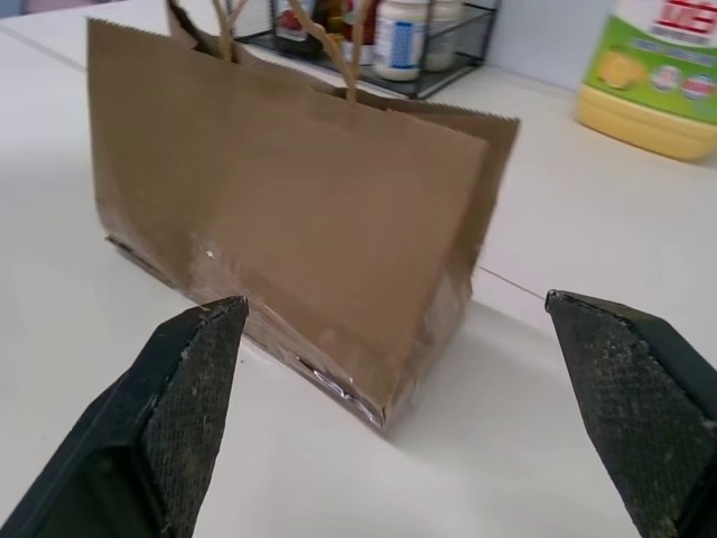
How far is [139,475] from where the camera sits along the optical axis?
0.058 m

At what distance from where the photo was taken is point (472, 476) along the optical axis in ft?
0.604

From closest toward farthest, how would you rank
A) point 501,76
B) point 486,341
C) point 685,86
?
point 486,341
point 685,86
point 501,76

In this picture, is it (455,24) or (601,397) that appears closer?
(601,397)

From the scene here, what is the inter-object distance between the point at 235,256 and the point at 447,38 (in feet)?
1.446

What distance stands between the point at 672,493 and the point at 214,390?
0.075m

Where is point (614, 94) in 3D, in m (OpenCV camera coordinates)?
(0.261, -0.173, 0.436)

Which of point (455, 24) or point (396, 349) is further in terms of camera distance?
point (455, 24)

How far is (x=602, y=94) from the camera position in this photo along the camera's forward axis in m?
0.445

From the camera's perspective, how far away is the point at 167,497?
0.063m

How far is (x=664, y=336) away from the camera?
2.83 inches

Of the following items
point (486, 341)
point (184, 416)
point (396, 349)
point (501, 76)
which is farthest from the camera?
point (501, 76)

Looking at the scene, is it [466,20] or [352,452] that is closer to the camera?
[352,452]

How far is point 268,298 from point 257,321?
2.0 centimetres

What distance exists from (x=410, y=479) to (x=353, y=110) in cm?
14.9

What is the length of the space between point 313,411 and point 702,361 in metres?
0.165

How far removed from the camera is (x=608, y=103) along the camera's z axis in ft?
1.454

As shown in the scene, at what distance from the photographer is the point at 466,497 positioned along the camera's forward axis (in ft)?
0.583

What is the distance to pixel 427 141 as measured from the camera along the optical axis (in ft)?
0.463

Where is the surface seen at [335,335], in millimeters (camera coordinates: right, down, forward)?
(-7, 29, 187)

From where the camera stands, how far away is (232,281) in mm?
213

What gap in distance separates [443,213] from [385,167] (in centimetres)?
2.5

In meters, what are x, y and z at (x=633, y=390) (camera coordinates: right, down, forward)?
(0.046, 0.020, 0.072)
